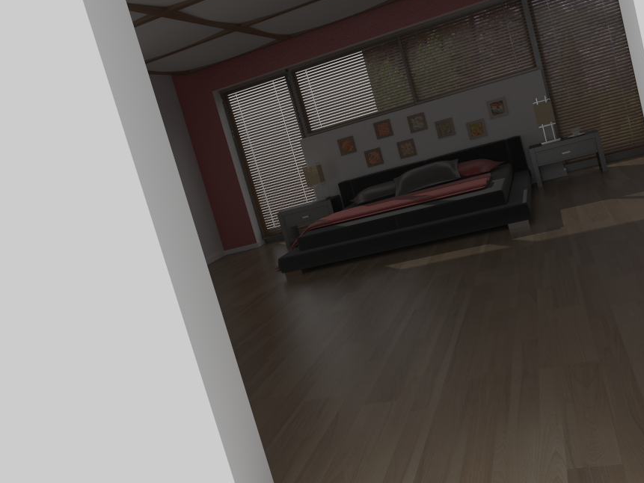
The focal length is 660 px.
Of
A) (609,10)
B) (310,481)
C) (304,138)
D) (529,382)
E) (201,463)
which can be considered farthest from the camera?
(304,138)

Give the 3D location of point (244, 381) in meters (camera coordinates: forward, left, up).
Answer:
(3.36, 0.39, -0.71)

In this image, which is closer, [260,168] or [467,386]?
[467,386]

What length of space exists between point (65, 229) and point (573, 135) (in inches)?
247

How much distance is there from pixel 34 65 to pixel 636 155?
7.07m

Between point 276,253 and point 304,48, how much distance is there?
2.51 meters

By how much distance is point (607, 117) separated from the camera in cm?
734

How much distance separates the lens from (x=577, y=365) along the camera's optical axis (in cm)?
244

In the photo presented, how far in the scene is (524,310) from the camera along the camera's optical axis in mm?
3223

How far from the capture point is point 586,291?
10.6ft

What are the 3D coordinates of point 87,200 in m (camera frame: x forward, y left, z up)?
(1.77, 0.63, 0.11)

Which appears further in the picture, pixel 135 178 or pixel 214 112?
pixel 214 112

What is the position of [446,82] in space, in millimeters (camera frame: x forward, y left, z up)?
(7771, -1460, 1869)

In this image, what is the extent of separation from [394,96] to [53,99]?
21.8 feet

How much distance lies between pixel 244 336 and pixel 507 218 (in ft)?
7.61

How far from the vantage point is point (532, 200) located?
6366 millimetres

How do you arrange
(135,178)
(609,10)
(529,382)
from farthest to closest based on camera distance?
(609,10), (529,382), (135,178)

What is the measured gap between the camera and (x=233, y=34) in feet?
22.2

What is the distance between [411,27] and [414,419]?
6.24 metres

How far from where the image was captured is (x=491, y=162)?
274 inches

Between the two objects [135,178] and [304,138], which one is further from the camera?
[304,138]

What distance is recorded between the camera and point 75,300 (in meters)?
1.85

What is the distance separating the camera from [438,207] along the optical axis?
552 cm
